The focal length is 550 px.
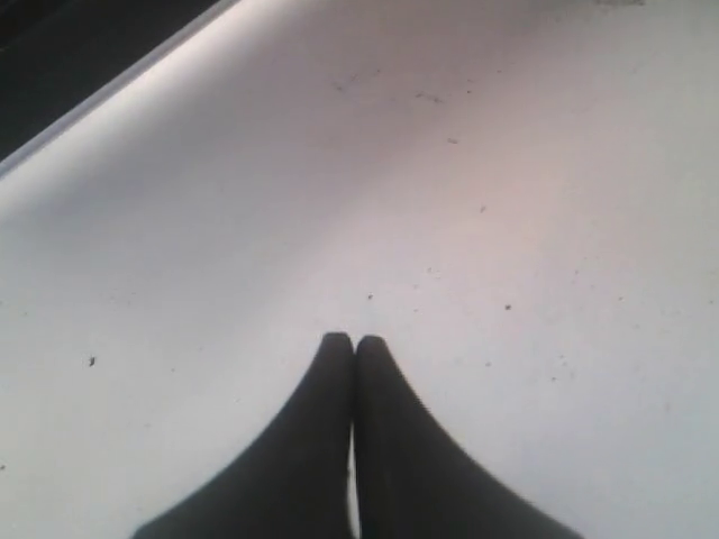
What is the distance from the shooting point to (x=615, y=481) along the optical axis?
0.184m

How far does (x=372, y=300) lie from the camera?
0.221 metres

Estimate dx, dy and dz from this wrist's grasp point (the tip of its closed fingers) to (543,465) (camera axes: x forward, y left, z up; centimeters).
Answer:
(6.7, -6.0, -4.0)

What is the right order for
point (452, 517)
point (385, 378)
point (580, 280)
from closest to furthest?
1. point (452, 517)
2. point (385, 378)
3. point (580, 280)

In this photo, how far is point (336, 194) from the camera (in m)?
0.244

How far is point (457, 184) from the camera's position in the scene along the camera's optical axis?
24.0 cm

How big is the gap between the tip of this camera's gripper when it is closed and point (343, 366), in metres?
0.018

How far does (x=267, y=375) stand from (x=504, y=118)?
15.4 cm

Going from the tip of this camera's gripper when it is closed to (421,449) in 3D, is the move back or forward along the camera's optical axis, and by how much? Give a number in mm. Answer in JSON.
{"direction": "back", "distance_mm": 42}

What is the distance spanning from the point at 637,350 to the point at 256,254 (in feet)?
0.500

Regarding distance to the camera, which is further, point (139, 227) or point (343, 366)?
point (139, 227)

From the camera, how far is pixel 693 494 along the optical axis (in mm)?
180

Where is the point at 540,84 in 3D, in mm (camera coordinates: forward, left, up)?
(261, -86, 75)

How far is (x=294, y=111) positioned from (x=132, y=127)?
0.265ft

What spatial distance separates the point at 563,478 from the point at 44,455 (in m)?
0.185

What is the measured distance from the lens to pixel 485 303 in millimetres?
215

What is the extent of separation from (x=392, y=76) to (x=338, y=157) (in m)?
0.052

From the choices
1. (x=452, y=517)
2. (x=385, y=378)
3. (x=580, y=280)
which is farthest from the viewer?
(x=580, y=280)

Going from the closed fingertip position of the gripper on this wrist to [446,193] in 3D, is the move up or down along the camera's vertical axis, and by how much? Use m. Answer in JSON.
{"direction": "up", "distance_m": 0.056}

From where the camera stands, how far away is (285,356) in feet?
0.699

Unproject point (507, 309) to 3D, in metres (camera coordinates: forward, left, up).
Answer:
(0.213, -0.057, -0.025)

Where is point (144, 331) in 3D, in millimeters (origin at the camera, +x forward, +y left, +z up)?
(225, 86, -35)

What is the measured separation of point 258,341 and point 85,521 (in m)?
0.083

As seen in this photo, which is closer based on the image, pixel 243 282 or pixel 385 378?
pixel 385 378

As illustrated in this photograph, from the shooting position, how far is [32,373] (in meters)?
0.222

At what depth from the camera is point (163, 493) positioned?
19.5cm
